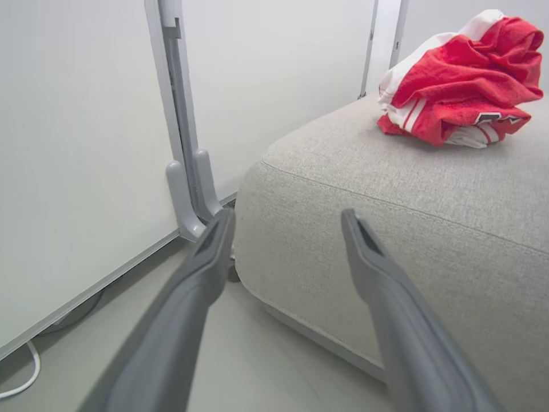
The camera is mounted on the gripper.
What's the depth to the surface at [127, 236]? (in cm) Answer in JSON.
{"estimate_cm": 56.4}
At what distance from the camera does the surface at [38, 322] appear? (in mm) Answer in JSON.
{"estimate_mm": 470}
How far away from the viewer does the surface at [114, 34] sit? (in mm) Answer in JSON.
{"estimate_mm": 427}
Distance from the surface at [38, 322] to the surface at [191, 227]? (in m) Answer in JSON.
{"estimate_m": 0.311}
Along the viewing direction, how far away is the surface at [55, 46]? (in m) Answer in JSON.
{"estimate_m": 0.375}
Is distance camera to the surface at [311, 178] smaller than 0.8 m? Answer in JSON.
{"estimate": true}
